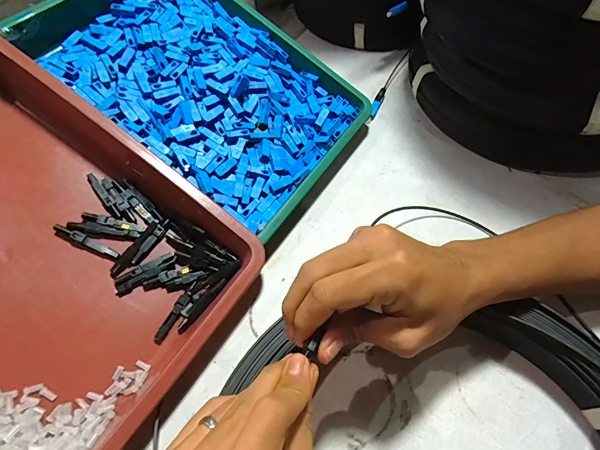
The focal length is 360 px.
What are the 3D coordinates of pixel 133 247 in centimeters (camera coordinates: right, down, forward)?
(-15.0, 2.0, 34.0)

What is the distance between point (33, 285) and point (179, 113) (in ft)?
0.670

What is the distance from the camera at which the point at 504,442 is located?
0.255 meters

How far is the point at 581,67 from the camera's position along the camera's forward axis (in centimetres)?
29.0

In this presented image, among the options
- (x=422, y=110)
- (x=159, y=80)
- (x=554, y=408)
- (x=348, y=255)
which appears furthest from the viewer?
(x=422, y=110)

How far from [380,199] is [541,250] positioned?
0.176m

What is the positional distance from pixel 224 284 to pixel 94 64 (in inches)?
10.33

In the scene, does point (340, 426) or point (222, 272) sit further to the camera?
point (222, 272)

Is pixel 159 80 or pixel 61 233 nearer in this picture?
pixel 61 233

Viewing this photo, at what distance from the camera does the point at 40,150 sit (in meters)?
0.354

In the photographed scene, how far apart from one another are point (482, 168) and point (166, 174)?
1.098 ft

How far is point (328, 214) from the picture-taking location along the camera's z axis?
39.0 centimetres

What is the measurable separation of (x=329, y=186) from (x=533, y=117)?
0.705 ft

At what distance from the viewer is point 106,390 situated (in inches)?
11.81

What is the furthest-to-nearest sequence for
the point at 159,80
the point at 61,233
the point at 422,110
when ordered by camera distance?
the point at 422,110 > the point at 159,80 > the point at 61,233

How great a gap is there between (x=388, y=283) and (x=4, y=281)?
1.026 feet

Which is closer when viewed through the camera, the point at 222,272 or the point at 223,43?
the point at 222,272

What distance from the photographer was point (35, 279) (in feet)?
1.044

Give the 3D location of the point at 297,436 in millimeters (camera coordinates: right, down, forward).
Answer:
(-1, 110, 189)

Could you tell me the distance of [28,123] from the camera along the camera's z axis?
0.359 metres

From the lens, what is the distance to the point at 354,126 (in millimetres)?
423

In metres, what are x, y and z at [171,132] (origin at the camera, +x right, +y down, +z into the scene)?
(-0.129, -0.094, 0.377)

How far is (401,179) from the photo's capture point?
408 mm
